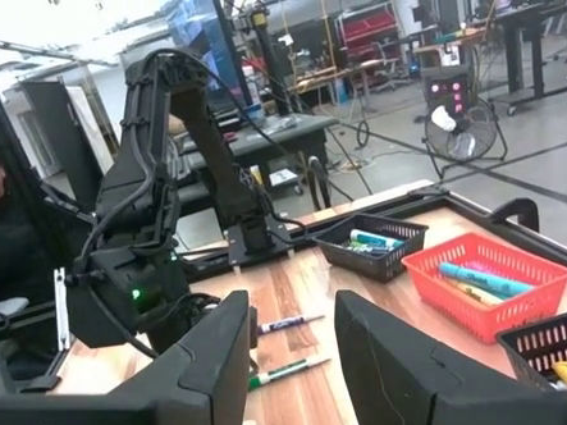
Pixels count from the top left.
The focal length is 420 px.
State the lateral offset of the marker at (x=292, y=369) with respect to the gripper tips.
4 cm to the right.
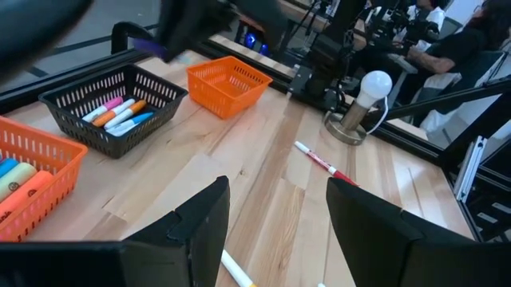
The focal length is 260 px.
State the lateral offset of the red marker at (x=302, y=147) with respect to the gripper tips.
7 cm to the right.
